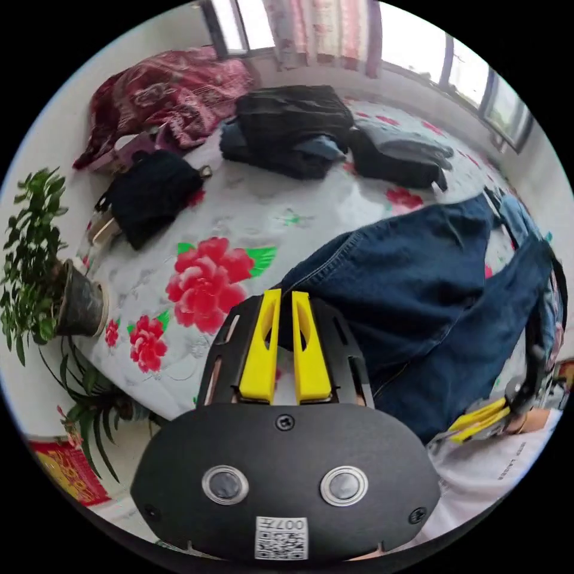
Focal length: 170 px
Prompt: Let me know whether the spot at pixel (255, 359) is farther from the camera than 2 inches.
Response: Yes.

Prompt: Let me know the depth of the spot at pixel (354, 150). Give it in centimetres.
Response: I'd estimate 33.7 centimetres.

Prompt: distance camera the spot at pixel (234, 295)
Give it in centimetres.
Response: Depth: 27.3 centimetres.

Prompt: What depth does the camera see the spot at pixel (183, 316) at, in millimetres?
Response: It's 269 millimetres away.

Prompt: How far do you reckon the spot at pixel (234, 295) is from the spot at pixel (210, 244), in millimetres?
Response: Approximately 121 millimetres.

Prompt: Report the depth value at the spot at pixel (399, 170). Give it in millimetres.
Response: Depth: 300 millimetres.

